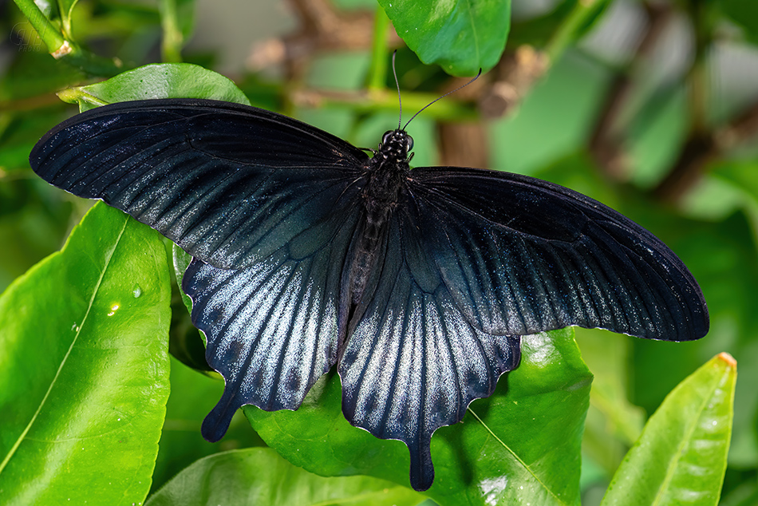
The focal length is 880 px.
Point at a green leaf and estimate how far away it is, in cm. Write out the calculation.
Pixel: (157, 85)
Opposite edges: (58, 93), (232, 82)
Apparent span = sqrt((232 - 58)^2 + (93 - 82)^2) = 174 px
Actual span ≈ 3.1 cm
Distance from the camera = focal length * actual span / apparent span = 880 * 3.1 / 174 = 15.7 cm
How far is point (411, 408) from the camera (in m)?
0.163
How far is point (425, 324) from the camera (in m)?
0.178
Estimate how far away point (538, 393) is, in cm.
16.1
